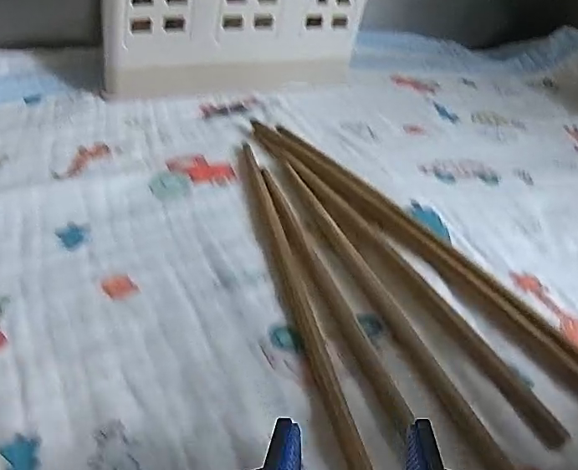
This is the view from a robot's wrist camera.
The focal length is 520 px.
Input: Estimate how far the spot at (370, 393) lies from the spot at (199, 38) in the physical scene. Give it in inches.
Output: Roughly 10.3 in.
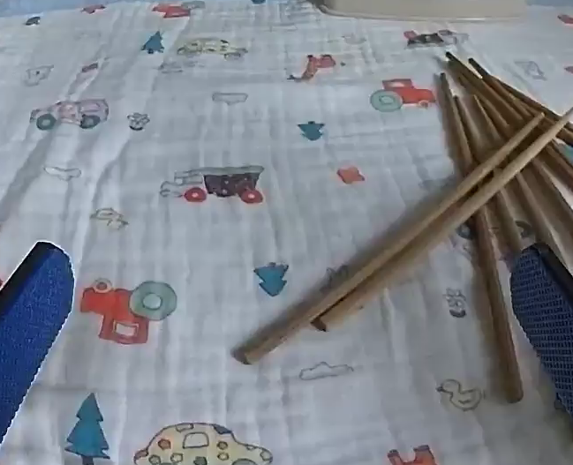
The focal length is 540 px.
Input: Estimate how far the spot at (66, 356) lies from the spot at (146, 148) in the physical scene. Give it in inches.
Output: Roughly 5.4 in.
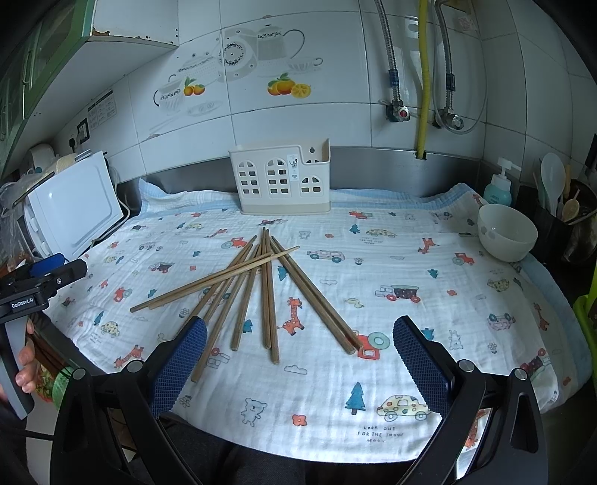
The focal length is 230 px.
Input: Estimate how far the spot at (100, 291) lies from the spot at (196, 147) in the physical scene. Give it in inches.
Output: Roughly 16.9 in.
